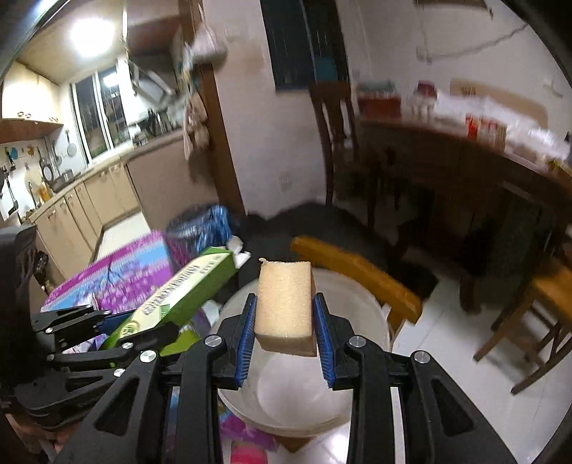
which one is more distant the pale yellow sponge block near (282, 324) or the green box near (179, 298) The green box.
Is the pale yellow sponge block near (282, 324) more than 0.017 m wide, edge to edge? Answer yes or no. Yes.
